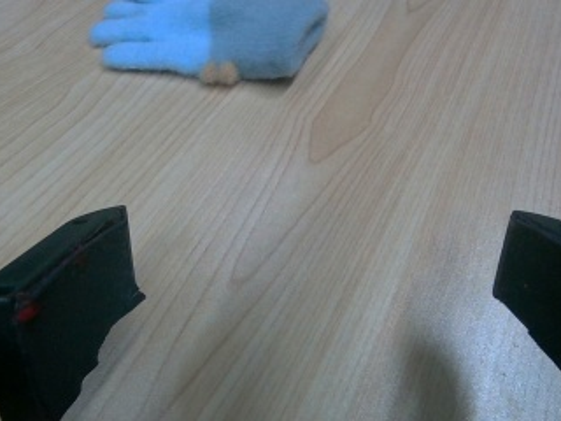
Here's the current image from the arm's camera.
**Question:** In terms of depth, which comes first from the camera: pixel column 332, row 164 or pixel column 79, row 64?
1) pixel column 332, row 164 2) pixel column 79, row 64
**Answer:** 1

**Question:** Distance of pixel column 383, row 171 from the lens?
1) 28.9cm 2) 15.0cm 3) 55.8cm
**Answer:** 2

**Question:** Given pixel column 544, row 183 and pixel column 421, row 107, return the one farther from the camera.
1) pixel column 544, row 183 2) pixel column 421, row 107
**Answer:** 2

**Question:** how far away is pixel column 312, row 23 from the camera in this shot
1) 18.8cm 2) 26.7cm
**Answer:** 1

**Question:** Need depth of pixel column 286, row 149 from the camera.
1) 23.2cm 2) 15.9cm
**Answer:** 2

